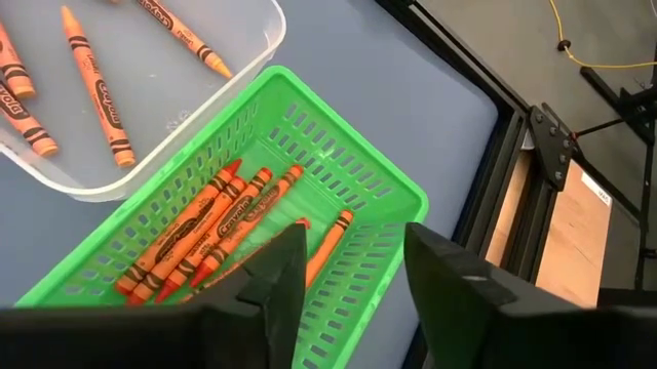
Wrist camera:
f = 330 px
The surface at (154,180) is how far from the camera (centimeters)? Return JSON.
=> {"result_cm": 13.3}
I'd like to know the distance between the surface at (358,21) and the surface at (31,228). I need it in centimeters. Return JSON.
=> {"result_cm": 25.4}
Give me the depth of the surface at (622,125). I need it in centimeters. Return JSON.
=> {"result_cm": 199.8}
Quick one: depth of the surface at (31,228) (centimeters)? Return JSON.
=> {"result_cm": 15.7}
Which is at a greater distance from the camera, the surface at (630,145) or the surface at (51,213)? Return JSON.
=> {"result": "surface at (630,145)"}
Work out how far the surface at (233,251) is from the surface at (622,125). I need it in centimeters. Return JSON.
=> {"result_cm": 260.7}
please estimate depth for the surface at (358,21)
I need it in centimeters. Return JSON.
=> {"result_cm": 27.1}
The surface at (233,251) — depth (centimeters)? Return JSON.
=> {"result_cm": 19.1}
